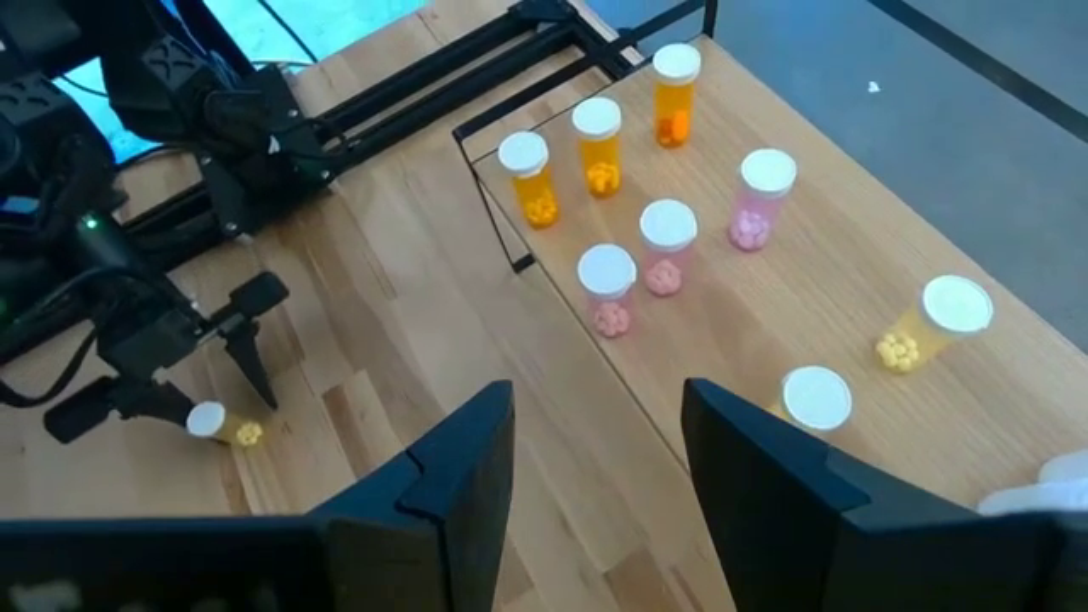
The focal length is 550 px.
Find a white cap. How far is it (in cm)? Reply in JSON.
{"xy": [606, 264], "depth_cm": 26.1}
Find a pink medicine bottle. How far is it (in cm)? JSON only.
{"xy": [769, 167], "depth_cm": 27.1}
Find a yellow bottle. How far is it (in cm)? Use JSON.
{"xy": [599, 118], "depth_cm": 30.2}
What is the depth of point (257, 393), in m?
0.493
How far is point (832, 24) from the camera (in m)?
1.725
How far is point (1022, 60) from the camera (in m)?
1.567
